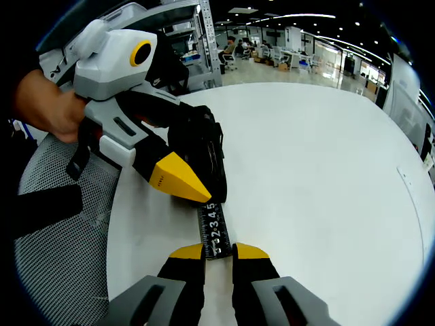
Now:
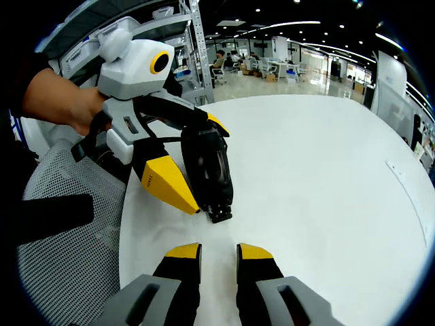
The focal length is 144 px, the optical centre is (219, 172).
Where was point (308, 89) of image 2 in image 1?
[321, 82]
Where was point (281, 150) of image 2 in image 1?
[286, 142]
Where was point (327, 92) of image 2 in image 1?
[340, 87]
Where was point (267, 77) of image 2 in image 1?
[279, 66]
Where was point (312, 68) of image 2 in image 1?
[326, 62]
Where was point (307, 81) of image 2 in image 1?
[320, 73]
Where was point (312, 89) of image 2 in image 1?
[324, 83]
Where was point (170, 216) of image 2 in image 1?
[160, 208]
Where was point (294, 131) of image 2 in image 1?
[303, 123]
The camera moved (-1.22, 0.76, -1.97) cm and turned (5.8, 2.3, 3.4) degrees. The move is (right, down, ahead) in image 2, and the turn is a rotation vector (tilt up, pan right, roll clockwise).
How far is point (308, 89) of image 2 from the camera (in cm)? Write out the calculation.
Match in image 1: (321, 82)
Lens distortion: too large to triangulate
Estimated depth: about 287.1 cm
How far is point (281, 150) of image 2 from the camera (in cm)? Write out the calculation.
Match in image 1: (286, 142)
Lens distortion: too large to triangulate
Estimated depth: about 23.7 cm
